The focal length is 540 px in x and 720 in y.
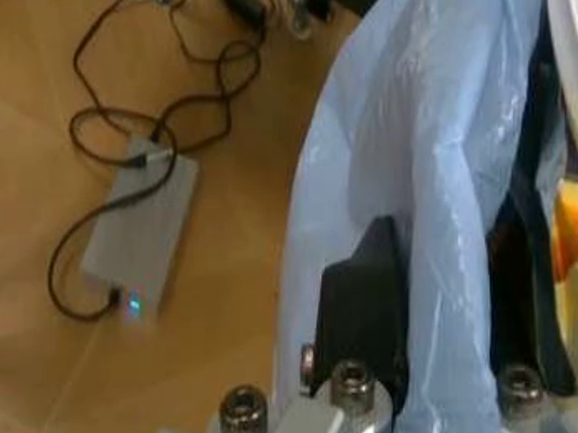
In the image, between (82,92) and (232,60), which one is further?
(232,60)

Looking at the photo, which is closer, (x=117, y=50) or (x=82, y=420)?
(x=82, y=420)

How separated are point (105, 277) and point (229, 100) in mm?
443

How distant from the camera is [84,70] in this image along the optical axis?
3.895 ft

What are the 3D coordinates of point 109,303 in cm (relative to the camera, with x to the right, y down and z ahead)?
(-30.6, 11.4, 97.7)

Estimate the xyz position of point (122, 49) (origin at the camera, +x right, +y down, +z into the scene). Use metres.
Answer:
(-0.354, -0.270, 1.241)

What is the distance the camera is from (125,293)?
38.26 inches

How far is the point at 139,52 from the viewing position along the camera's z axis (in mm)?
1252

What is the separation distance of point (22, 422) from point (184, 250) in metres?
0.341

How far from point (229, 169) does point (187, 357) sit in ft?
1.108

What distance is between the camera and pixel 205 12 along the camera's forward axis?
136.9 cm

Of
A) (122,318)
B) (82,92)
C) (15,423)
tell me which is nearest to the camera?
(15,423)

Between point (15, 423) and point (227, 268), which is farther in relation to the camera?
point (227, 268)

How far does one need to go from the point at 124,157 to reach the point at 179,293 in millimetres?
247

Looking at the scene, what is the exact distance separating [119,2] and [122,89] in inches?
7.79

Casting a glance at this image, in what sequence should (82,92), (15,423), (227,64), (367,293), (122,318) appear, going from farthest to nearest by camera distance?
(227,64)
(82,92)
(122,318)
(15,423)
(367,293)

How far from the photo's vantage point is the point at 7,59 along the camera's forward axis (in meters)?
1.149

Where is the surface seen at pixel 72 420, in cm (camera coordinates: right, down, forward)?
(-33.4, 24.0, 88.4)

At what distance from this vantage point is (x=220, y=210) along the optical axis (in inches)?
44.46

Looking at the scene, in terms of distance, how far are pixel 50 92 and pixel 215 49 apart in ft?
1.200

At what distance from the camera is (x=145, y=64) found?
1242 millimetres

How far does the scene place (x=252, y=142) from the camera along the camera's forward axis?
1233 millimetres

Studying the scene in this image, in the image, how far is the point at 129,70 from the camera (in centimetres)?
122.2
